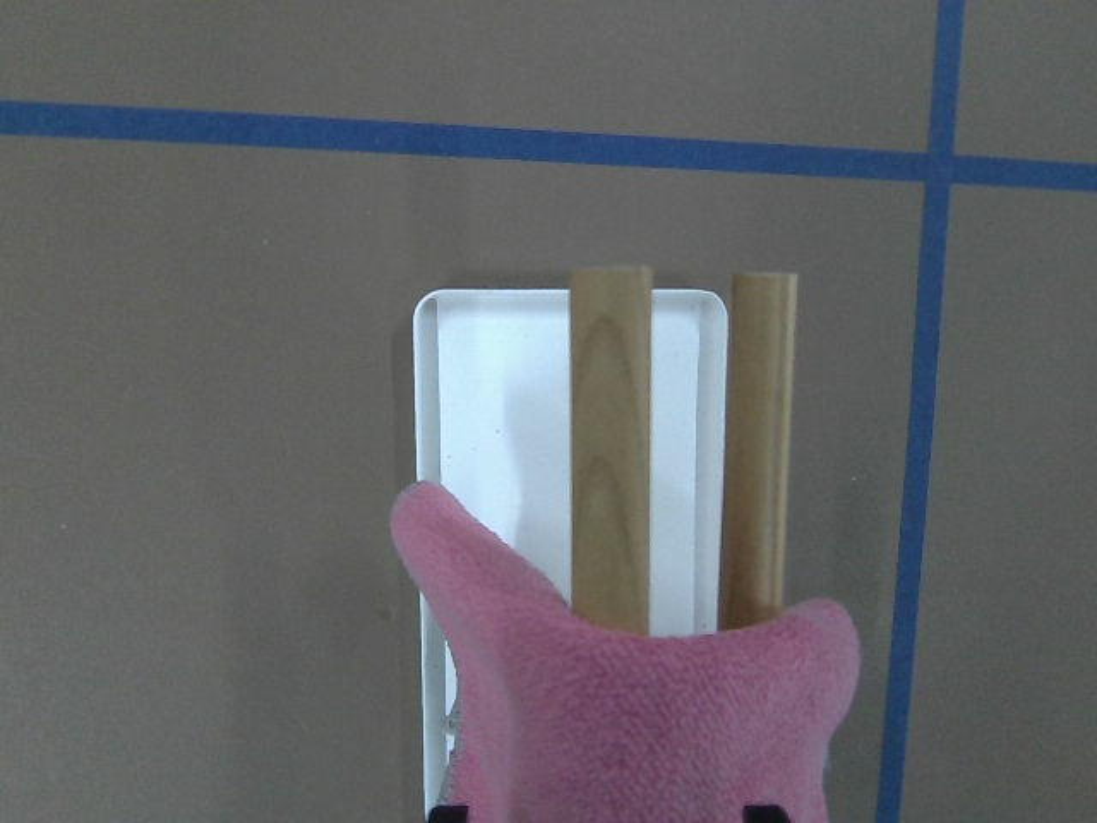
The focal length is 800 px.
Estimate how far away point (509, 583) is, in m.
0.162
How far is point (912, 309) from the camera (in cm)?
29.2
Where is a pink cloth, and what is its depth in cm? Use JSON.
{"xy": [592, 724], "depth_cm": 13.6}
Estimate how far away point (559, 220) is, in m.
0.269
